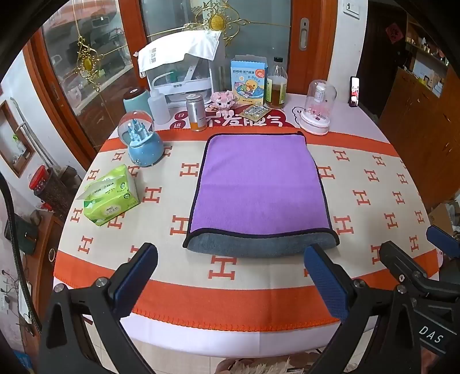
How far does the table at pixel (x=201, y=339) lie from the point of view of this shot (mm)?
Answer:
Roughly 226 millimetres.
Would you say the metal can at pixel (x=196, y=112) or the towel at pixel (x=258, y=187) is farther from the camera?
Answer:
The metal can.
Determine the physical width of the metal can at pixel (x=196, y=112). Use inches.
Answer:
Roughly 2.0 inches.
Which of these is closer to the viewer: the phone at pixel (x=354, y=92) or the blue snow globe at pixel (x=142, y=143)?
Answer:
The blue snow globe.
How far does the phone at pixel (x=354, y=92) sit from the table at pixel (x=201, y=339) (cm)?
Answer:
Roughly 106.2 centimetres.
